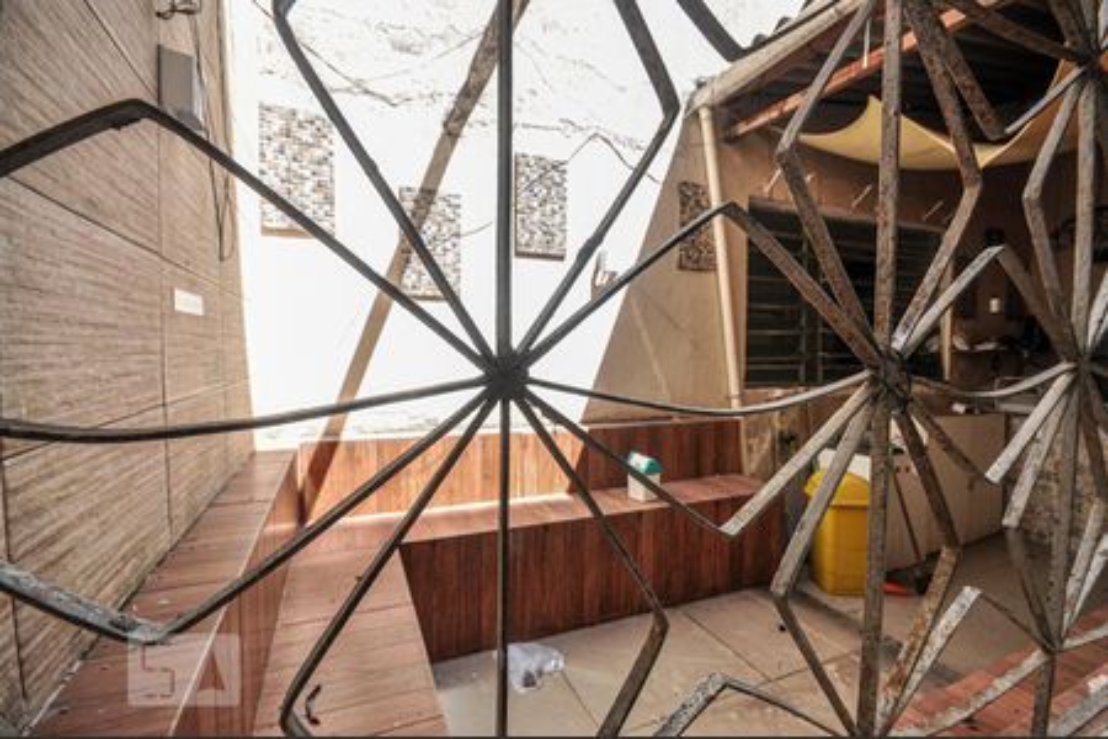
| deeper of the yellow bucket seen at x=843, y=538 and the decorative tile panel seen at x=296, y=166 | yellow bucket |
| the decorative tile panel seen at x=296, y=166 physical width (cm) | 29.0 |
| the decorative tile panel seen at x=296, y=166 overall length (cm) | 49.7 |
